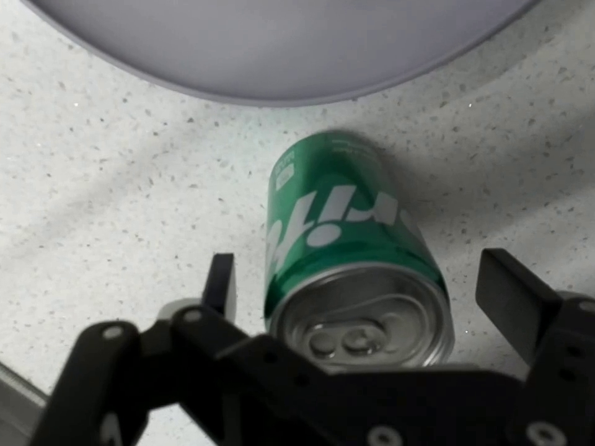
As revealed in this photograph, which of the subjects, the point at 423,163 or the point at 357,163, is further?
the point at 423,163

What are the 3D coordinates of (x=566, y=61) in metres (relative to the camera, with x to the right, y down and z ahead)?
(0.115, -0.070, 0.201)

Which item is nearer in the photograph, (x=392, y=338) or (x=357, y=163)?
(x=392, y=338)

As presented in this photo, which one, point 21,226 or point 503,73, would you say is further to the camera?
point 21,226

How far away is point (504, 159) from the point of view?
222 mm

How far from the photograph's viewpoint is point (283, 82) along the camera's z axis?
19.2 centimetres

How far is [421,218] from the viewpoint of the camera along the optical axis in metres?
0.236

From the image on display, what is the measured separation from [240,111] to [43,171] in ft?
0.326

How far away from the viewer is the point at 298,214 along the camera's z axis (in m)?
0.157

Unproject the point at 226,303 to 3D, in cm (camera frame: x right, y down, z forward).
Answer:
(-2.0, 2.3, 12.7)

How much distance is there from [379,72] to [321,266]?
0.098 m

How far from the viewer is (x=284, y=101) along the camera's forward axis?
0.188 m

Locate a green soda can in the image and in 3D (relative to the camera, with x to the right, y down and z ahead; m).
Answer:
(336, 248), at (0.011, 0.007, 0.135)

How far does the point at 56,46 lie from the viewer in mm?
183

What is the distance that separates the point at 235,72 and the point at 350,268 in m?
0.105

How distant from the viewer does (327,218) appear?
14.8cm

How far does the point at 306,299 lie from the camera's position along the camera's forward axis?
0.441 ft

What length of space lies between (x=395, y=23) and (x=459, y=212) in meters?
0.101
